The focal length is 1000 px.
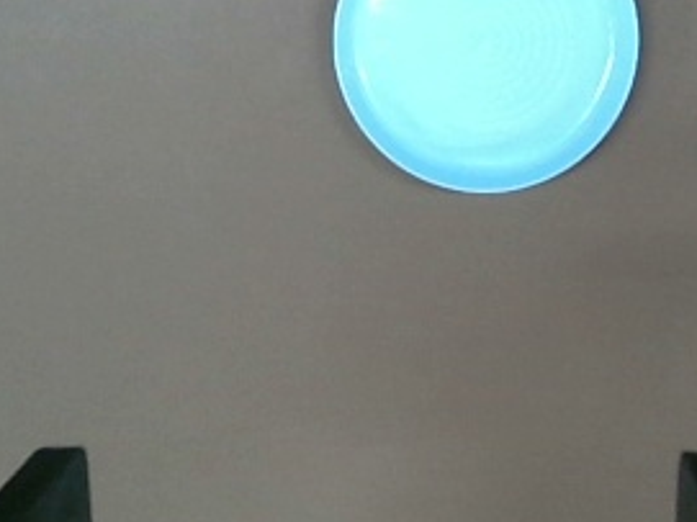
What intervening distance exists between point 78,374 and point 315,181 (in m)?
0.206

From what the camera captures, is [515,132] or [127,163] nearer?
[515,132]

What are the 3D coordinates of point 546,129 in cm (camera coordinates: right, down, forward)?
(12.4, -8.2, 61.0)

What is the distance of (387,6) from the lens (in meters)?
0.604

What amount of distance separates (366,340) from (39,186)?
235mm

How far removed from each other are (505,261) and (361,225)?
0.095 metres

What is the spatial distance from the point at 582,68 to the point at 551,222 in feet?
0.331

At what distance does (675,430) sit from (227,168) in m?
0.337

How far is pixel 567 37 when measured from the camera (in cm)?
59.2

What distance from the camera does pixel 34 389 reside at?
700 mm

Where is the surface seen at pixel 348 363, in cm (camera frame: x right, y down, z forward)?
(0.1, 6.6, 66.9)

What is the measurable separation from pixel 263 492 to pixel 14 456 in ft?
0.558

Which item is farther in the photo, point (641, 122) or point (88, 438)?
point (88, 438)

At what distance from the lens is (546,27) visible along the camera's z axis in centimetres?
59.3

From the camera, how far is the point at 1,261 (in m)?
0.682

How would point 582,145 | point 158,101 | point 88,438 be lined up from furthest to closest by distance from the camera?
point 88,438
point 158,101
point 582,145

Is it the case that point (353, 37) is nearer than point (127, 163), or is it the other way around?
point (353, 37)

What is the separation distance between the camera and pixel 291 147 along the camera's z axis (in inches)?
25.20

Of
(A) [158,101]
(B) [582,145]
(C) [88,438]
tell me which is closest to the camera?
(B) [582,145]

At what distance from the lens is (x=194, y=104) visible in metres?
0.641

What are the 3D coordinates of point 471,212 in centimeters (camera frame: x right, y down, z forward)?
(7.9, -3.2, 63.5)

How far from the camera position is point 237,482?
698 millimetres

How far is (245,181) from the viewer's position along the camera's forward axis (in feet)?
2.129
